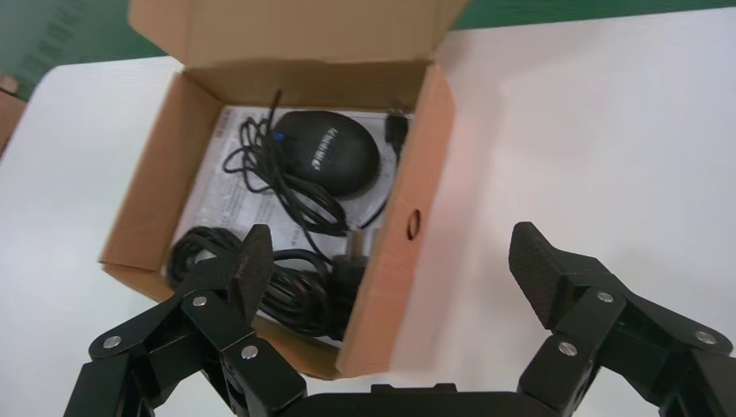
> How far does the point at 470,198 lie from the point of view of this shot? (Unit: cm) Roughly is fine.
22 cm
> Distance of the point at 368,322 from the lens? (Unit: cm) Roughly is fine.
19 cm
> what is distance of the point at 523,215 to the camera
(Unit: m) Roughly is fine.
0.21 m
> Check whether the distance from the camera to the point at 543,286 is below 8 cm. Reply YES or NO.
NO
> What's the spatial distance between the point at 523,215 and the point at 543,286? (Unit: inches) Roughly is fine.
4 in
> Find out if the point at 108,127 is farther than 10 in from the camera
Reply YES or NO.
YES
